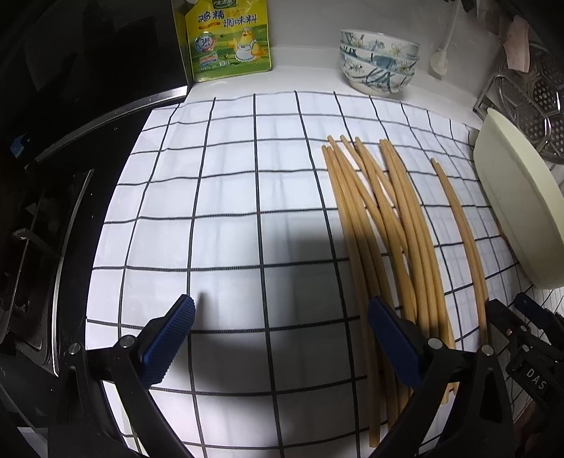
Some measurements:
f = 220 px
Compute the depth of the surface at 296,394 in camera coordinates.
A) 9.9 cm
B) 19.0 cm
A
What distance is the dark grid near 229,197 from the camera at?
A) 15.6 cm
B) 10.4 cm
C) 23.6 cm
A
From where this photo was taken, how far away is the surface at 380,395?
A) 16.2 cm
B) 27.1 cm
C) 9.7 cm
C
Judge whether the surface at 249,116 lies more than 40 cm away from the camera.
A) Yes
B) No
B
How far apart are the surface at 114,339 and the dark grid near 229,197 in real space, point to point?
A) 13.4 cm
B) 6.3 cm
A
